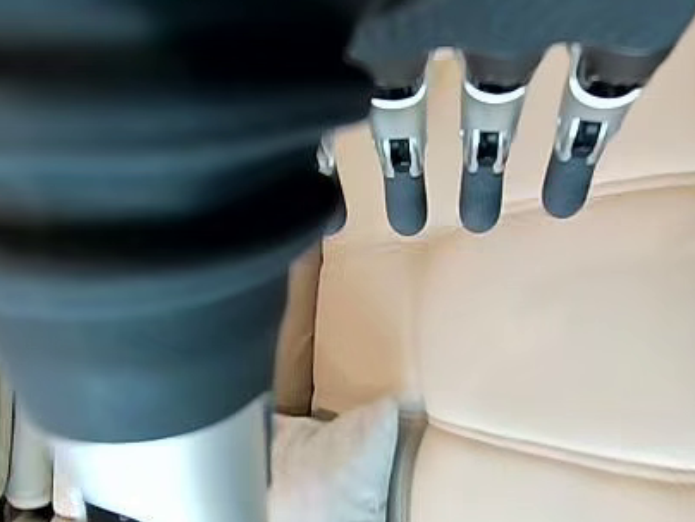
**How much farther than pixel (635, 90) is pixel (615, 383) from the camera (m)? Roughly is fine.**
~0.21m

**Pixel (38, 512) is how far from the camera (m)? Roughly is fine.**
~0.78m

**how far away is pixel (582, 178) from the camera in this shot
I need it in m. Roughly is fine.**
~0.17m

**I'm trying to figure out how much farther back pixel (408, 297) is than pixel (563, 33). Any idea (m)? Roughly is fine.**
~0.48m

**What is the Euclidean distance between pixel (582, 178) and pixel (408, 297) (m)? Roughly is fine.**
~0.39m

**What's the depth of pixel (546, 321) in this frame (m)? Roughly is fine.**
~0.39m

